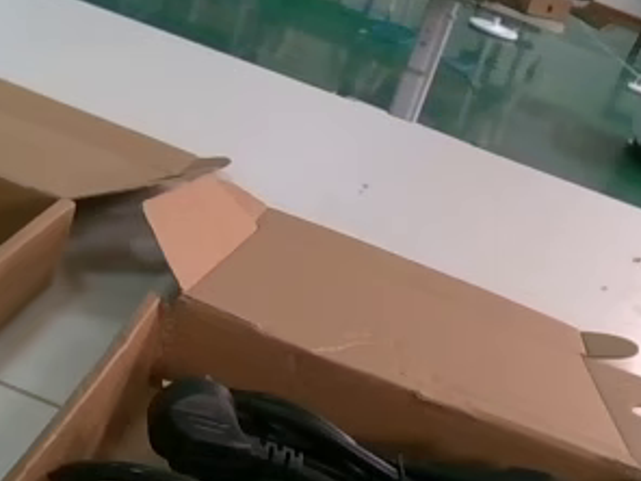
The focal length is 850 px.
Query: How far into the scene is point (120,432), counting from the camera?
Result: approximately 36.5 centimetres
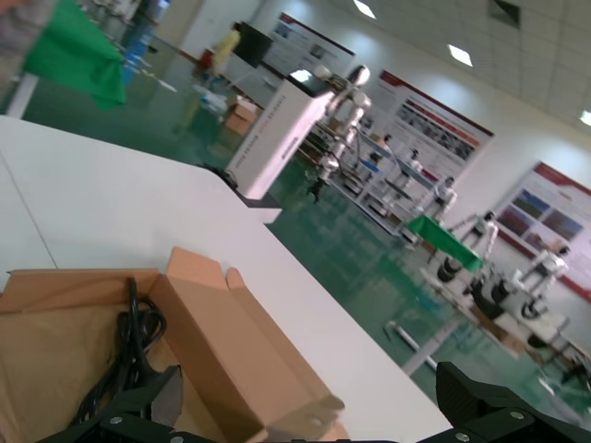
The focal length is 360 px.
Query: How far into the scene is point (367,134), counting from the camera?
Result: approximately 505.8 centimetres
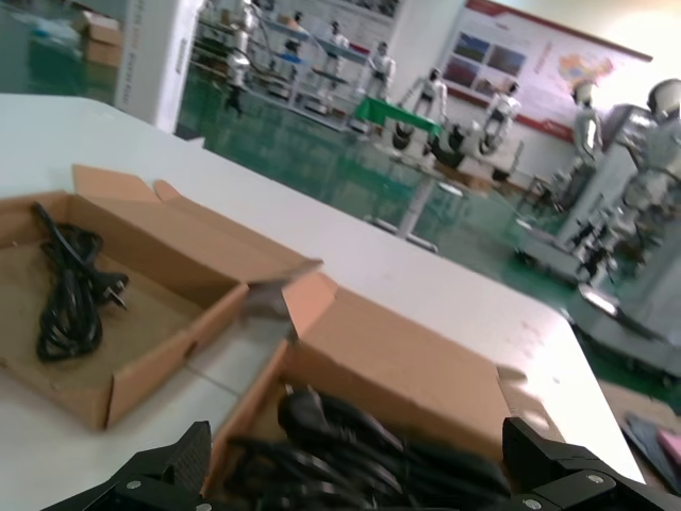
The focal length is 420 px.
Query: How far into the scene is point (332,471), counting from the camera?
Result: approximately 26.8 centimetres
